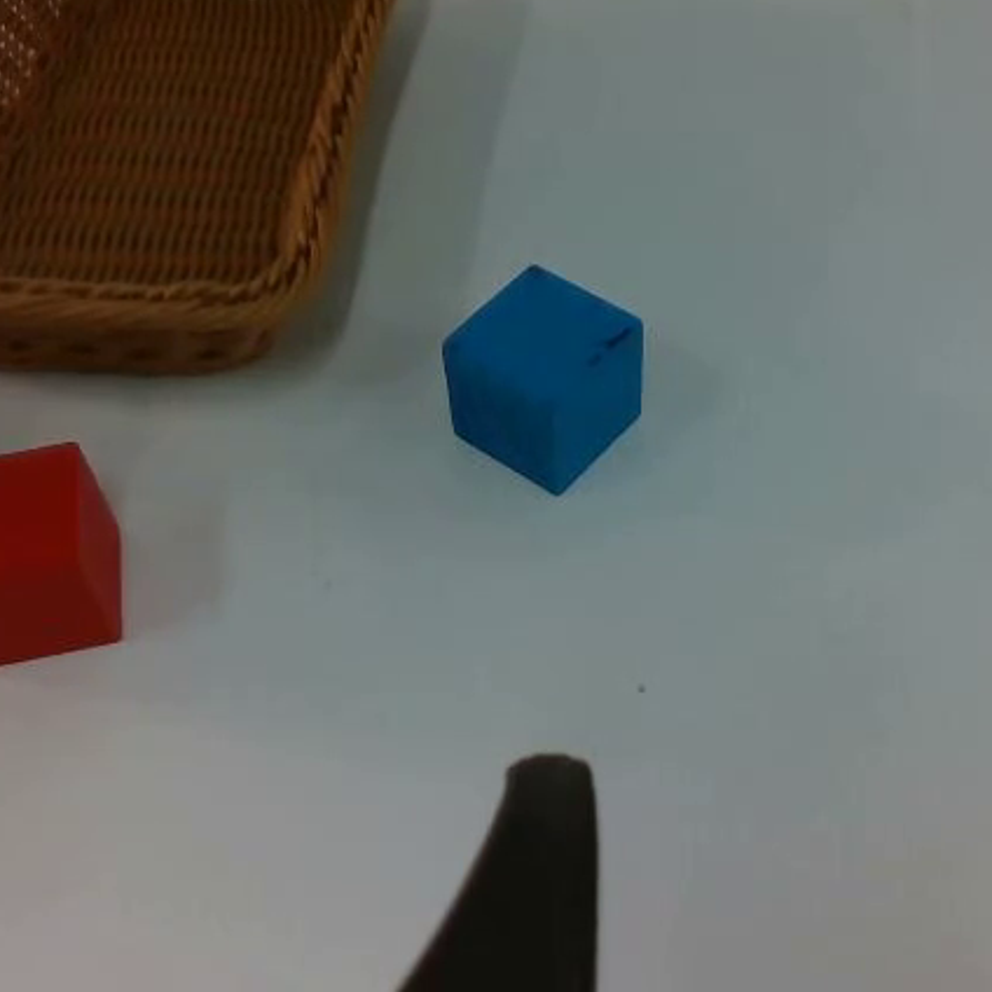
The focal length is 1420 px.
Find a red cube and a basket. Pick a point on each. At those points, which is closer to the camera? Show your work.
Red cube: pixel (22, 553), depth ~ 43.0 cm
Basket: pixel (111, 104), depth ~ 64.2 cm
Comparison: 43.0 < 64.2
Answer: red cube
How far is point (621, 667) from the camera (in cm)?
45.1
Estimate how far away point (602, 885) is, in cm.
40.6
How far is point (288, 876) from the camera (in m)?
0.414
